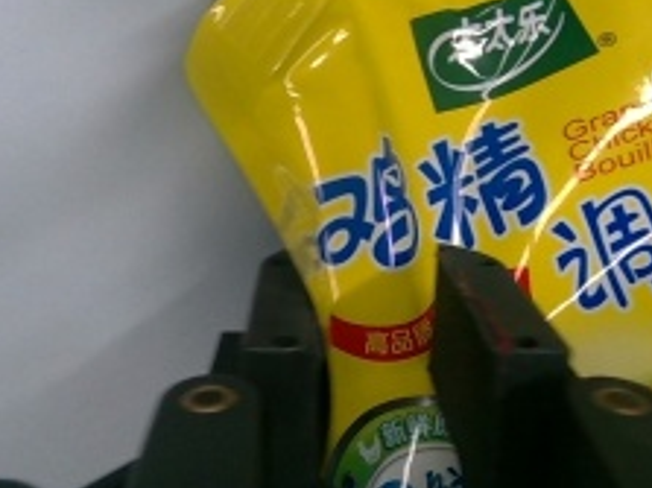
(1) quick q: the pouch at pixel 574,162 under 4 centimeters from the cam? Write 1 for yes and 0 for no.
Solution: 0
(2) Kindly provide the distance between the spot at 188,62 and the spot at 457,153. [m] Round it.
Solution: Close to 0.04 meters.
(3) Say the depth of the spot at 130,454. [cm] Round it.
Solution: Roughly 10 centimeters.
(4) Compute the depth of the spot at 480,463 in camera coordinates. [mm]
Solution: I'd estimate 74 millimeters.
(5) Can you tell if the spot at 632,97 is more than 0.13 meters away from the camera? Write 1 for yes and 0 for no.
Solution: 0
